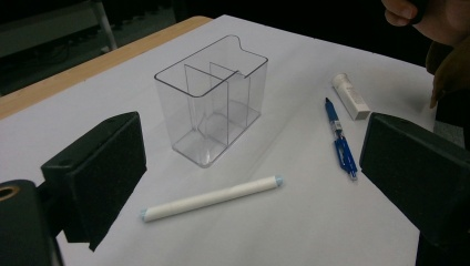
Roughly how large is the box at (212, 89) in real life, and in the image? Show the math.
Physical span: about 14.3 cm
Endpoints: (169, 133), (250, 52)
Span in the image = sqrt((250 - 169)^2 + (133 - 52)^2) = 115 px
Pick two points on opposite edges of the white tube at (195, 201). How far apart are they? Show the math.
Physical span: about 14.5 cm
Endpoints: (141, 216), (281, 179)
Span in the image = sqrt((281 - 141)^2 + (216 - 179)^2) = 145 px
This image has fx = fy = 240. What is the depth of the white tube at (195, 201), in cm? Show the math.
Distance from the camera = focal length * physical span / span in the image = 240 * 14.5 / 145 = 24.0 cm
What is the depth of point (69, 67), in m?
1.735
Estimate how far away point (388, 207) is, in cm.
24.4
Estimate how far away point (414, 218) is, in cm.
7.3
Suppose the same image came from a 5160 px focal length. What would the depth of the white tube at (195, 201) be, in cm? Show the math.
Distance from the camera = focal length * physical span / span in the image = 5160 * 14.5 / 145 = 516.0 cm
